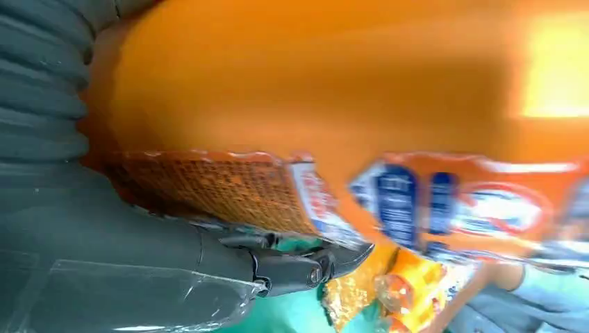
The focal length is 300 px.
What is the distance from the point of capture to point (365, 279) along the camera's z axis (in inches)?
18.90

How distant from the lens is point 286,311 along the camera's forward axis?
398 millimetres

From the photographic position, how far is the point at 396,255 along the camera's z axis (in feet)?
1.71

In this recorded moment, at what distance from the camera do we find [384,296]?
47.9 cm

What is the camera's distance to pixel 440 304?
0.55 metres

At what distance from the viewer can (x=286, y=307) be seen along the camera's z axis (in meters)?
0.40
